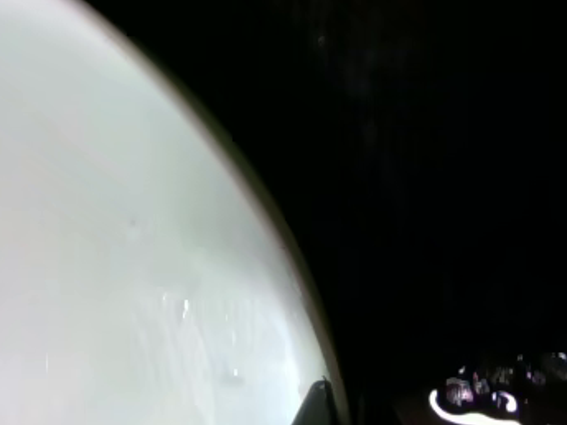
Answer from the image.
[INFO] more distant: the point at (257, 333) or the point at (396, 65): the point at (257, 333)
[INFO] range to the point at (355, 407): 8.5 cm
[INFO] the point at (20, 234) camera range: 11.9 cm
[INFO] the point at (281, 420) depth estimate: 10.9 cm
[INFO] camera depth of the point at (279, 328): 10.3 cm
